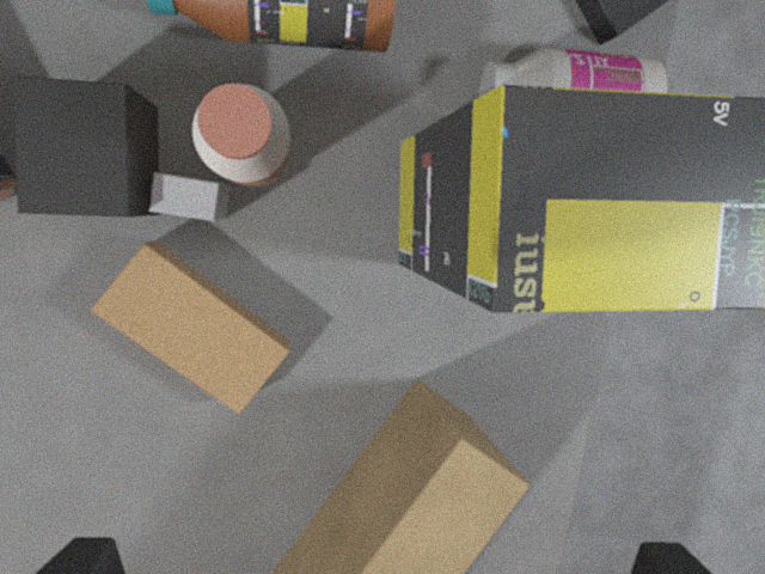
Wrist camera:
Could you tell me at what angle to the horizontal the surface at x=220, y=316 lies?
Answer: 0°
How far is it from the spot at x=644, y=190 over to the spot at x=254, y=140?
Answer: 157 millimetres
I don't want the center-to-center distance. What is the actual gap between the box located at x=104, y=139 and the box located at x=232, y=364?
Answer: 16 millimetres
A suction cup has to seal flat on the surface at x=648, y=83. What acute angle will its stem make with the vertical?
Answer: 10°
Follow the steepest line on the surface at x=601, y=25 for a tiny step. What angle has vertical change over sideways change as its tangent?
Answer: 90°
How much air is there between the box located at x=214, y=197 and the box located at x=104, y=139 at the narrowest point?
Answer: 6 millimetres
